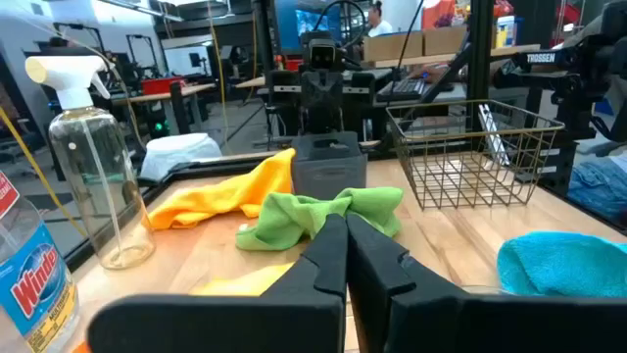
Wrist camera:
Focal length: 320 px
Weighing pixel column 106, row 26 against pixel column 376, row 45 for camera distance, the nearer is pixel column 376, row 45.
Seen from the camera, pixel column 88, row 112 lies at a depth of 37.9 cm.
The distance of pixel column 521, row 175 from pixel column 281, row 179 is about 43.9 cm.
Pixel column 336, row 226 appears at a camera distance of 9.5 cm.
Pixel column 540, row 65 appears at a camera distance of 73.9 cm.
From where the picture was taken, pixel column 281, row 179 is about 54.0 cm away.
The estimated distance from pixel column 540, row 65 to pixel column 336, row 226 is 87.6 cm.
